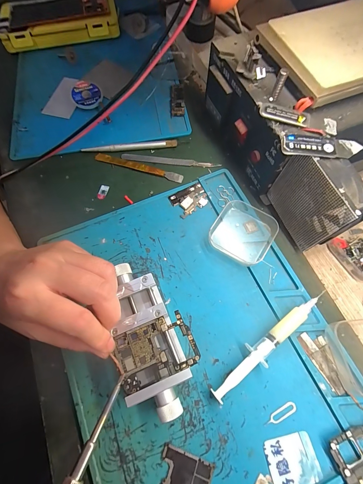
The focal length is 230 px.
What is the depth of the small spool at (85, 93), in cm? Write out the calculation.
Opposite edges: (71, 95), (103, 95)
Actual span ≈ 4.7 cm
Apparent span = 103 − 71 = 32 px
Distance = focal length × actual span ÷ apparent span = 230 × 4.7 ÷ 32 = 33.8 cm
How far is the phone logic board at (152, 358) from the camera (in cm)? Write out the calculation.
Opposite edges: (120, 373), (195, 343)
Actual span ≈ 6.9 cm
Apparent span = √((195 − 120)² + (373 − 343)²) = 81 px
Distance = focal length × actual span ÷ apparent span = 230 × 6.9 ÷ 81 = 19.6 cm
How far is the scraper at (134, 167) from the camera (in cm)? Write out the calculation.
Opposite edges: (95, 155), (183, 179)
Actual span ≈ 11.9 cm
Apparent span = √((183 − 95)² + (179 − 155)²) = 91 px
Distance = focal length × actual span ÷ apparent span = 230 × 11.9 ÷ 91 = 30.1 cm
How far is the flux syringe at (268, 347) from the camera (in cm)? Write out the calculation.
Opposite edges: (307, 301), (222, 404)
Actual span ≈ 12.6 cm
Apparent span = √((307 − 222)² + (404 − 301)²) = 134 px
Distance = focal length × actual span ÷ apparent span = 230 × 12.6 ÷ 134 = 21.6 cm
